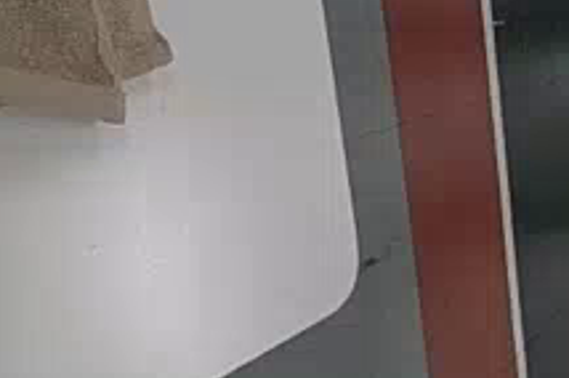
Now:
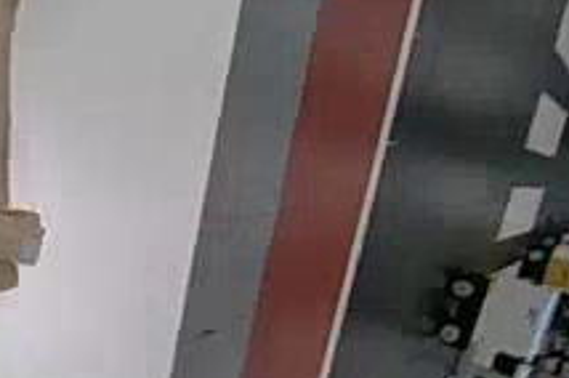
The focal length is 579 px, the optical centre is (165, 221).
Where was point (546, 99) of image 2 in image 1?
out of view
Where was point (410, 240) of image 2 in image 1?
[559, 122]
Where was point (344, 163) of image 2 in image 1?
[453, 57]
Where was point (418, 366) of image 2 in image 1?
out of view
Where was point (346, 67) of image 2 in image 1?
out of view
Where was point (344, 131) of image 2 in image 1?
[440, 24]
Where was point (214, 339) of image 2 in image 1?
[379, 270]
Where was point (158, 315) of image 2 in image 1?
[302, 44]
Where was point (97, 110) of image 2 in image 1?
out of view
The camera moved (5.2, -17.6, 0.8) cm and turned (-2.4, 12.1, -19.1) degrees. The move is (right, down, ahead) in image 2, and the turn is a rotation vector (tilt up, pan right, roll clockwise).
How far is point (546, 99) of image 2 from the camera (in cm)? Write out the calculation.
In image 1: out of view, so can't triangulate
Depth ≈ 582.7 cm
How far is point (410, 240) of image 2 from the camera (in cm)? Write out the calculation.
In image 1: (559, 122)
Lens distortion: small
With the camera's turn undone = (559, 122) rotated by (2.4, -12.1, 19.1) degrees = (416, 211)
Shift in y = 211 − 240 = -29 px
Pixels from centre = 211 − 221 = -10 px
Depth = (focal length × move down − pixels from centre × move ahead) ÷ shift = (579 × (-17.6) − (-10) × 0.8) ÷ (-29) = (-10190.4 − (-8)) ÷ (-29) = -10182.4 ÷ (-29) = 351.1 cm
